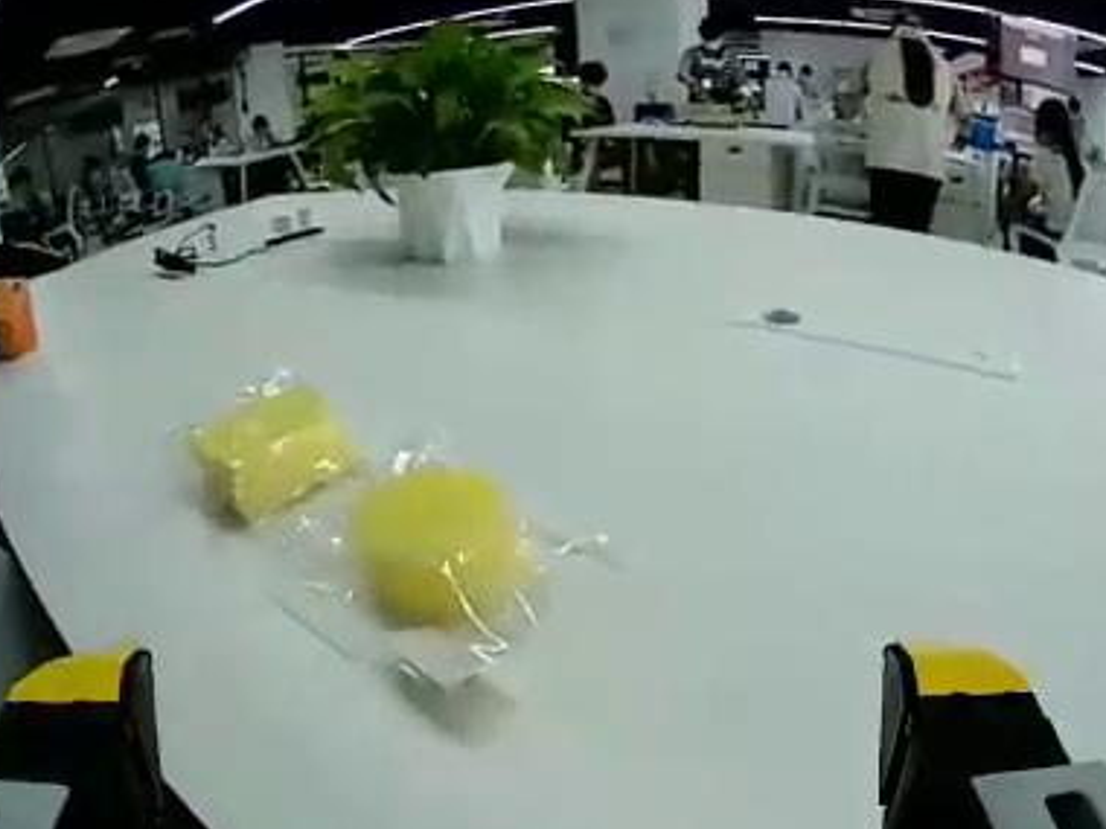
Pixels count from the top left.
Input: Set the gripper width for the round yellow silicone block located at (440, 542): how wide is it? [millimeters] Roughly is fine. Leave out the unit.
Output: 74
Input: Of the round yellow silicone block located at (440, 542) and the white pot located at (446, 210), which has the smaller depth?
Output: round yellow silicone block
